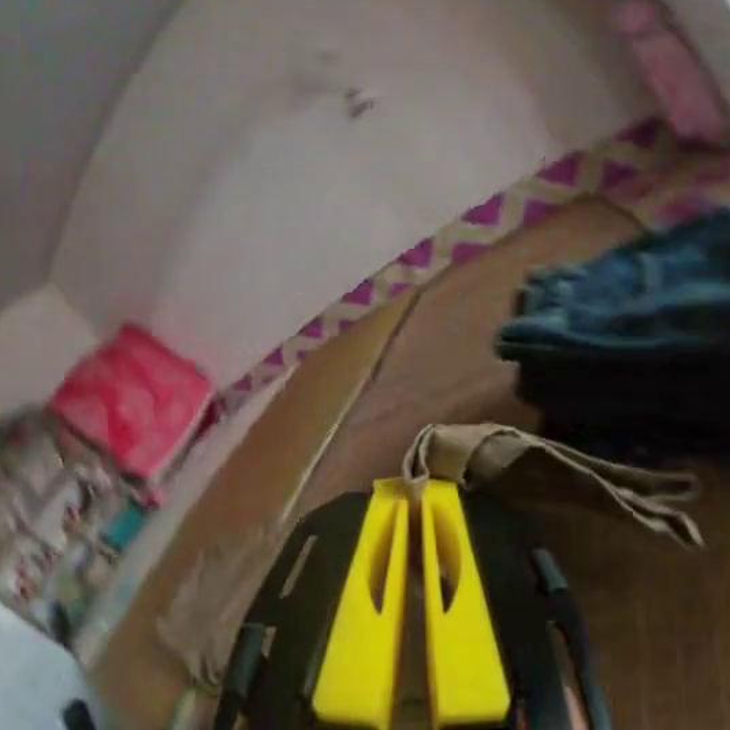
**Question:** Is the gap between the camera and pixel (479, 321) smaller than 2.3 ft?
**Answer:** no

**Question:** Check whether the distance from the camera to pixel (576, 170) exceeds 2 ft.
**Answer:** yes

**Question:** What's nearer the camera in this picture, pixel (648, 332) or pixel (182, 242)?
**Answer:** pixel (648, 332)

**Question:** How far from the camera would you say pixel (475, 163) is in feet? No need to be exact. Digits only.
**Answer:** 6

